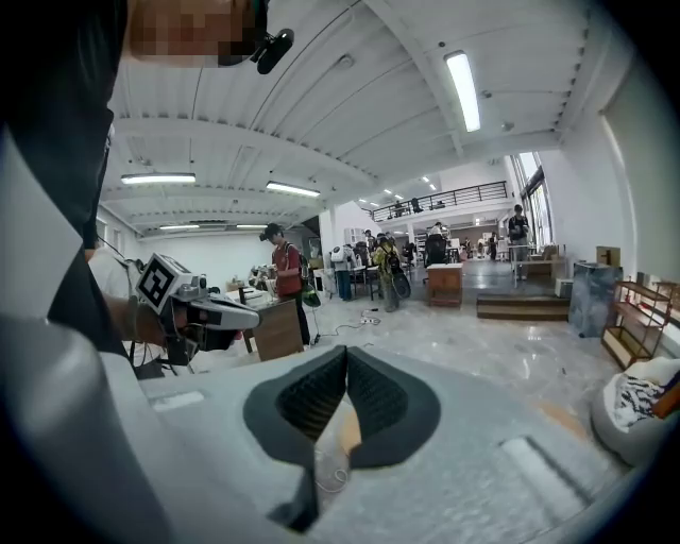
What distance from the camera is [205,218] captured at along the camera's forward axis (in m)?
3.96

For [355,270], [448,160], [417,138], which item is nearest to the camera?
[417,138]

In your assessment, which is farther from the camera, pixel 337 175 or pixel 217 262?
pixel 217 262

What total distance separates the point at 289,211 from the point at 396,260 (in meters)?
4.01

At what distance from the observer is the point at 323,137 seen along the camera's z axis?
77.10 inches

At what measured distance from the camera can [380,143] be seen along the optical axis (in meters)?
2.17

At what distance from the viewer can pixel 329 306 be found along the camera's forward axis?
3.67 metres

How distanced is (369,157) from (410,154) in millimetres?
770

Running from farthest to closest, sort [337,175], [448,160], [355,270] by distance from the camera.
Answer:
[355,270] > [337,175] > [448,160]

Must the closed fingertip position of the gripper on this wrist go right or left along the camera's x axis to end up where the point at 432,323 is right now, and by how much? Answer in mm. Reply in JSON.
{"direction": "right", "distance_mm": 1367}

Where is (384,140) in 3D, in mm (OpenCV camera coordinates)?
(645, -1956, 2079)

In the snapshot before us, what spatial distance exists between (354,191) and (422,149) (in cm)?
196.6

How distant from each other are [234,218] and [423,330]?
5.77 m

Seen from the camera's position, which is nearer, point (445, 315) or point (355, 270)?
point (445, 315)

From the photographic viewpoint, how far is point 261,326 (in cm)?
133.7

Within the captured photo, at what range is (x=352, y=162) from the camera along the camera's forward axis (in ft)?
8.87

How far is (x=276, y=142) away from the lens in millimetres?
1801

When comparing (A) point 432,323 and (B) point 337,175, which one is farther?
(B) point 337,175

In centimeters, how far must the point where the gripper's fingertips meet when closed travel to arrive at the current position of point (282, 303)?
152.3

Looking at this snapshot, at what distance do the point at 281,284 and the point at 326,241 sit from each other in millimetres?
3432

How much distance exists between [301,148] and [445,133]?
216.1 centimetres

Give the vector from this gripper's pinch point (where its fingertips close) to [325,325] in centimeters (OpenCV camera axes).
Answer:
(-28.2, 96.1, 254.2)

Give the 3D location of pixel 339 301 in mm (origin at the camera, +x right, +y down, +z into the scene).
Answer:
(-77, 878, 4008)

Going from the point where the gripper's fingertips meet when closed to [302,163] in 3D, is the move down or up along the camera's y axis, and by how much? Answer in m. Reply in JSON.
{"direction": "up", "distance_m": 1.933}

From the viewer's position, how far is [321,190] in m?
3.90

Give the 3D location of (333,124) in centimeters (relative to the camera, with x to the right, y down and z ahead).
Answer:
(-12.4, -187.2, 171.1)

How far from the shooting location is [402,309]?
9.562ft
